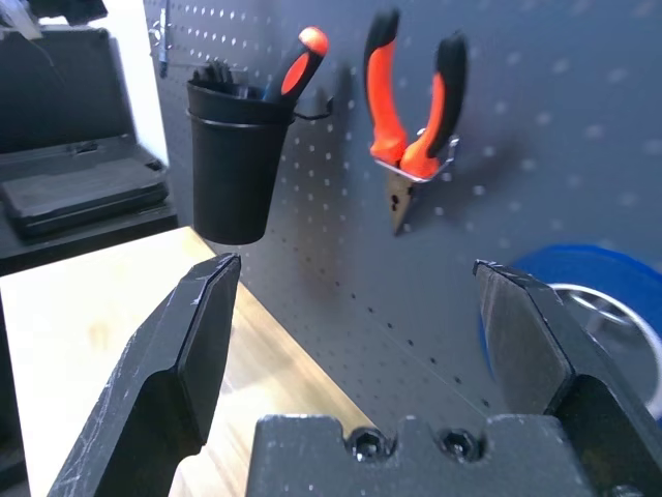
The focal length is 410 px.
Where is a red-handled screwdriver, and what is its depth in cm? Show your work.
Pixel: (302, 61)
Edges: (276, 102), (321, 30)
Span in pixels = √((321 − 276)² + (102 − 30)²) = 85 px
True span ≈ 5.8 cm
Distance from the camera = focal length × true span / span in pixels = 410 × 5.8 / 85 = 28.0 cm
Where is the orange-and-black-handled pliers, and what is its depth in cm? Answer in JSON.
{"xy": [417, 159], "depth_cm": 23.5}
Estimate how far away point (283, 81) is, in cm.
29.6
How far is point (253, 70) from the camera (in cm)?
41.8
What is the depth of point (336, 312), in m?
0.423
